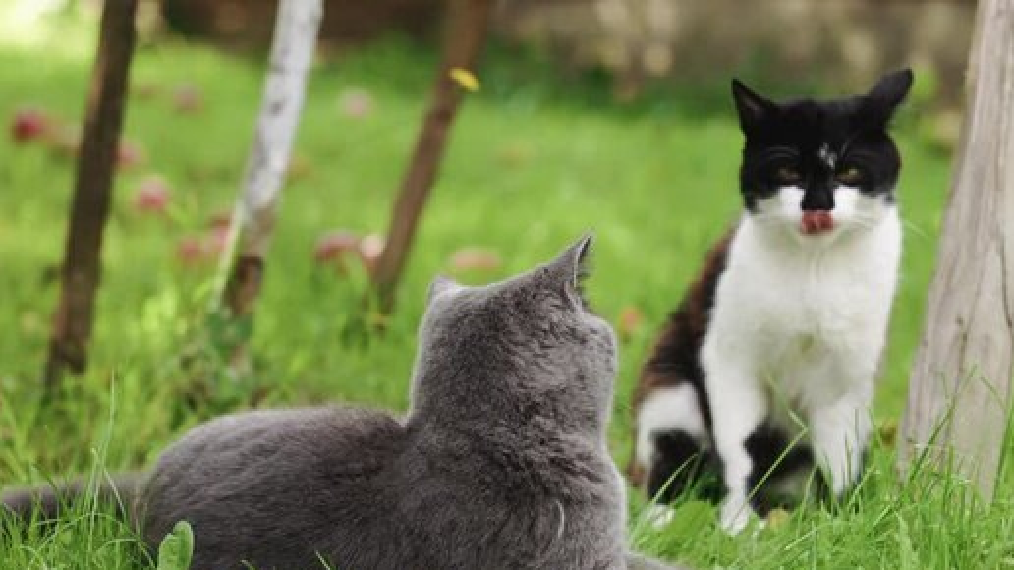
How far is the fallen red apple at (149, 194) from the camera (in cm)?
542.6
